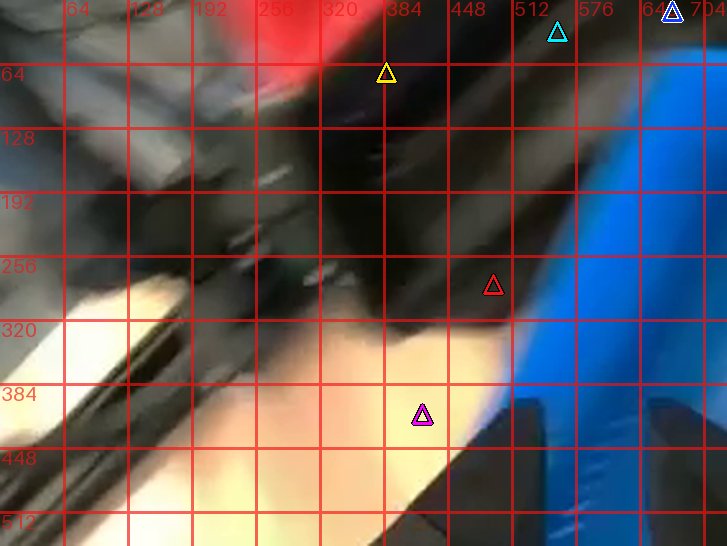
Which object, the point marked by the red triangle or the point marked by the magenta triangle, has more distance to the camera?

The point marked by the magenta triangle

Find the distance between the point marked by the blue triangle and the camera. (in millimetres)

288 mm

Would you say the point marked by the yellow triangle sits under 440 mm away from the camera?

Yes

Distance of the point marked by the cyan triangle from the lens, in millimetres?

326 mm

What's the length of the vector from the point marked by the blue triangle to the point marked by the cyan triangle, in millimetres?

51 mm

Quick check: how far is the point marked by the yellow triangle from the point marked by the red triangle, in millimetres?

99 mm

